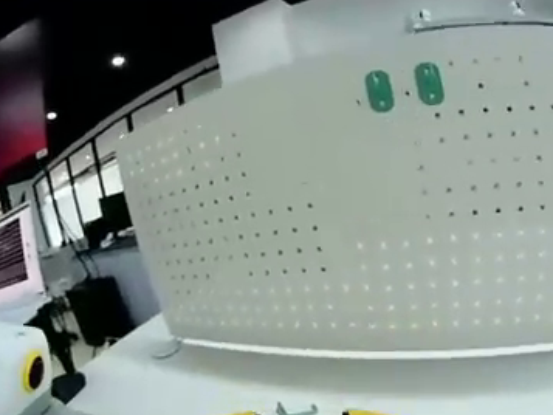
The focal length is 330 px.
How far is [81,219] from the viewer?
17.356 feet

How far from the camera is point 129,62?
348.4cm

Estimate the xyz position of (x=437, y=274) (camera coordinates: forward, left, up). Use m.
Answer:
(0.321, -0.175, -0.069)

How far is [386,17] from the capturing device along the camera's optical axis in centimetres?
234.1

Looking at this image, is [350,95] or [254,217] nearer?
[350,95]

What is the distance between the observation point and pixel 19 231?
0.638m

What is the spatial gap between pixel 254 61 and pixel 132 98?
8.205 ft

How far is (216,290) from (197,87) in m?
3.821

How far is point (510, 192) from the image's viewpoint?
0.884 ft

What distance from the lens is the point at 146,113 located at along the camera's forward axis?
4255 millimetres

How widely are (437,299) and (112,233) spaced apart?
2908 mm

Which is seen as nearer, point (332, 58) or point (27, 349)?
point (27, 349)

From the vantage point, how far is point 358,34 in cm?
247.4

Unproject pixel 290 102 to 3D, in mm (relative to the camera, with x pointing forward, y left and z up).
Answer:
(357, -14, 119)

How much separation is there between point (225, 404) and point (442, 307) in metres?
0.286

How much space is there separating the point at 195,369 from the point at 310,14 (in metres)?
3.002

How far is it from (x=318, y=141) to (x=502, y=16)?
2.250 m

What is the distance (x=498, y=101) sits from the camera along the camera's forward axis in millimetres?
258

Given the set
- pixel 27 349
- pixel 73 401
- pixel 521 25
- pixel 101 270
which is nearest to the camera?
pixel 27 349

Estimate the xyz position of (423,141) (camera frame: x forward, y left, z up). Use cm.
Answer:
(30.2, -14.5, 7.1)

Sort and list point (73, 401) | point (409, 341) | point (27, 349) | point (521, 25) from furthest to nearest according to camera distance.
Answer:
point (73, 401), point (409, 341), point (521, 25), point (27, 349)

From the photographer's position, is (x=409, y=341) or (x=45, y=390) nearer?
(x=45, y=390)

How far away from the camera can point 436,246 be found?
0.316 metres
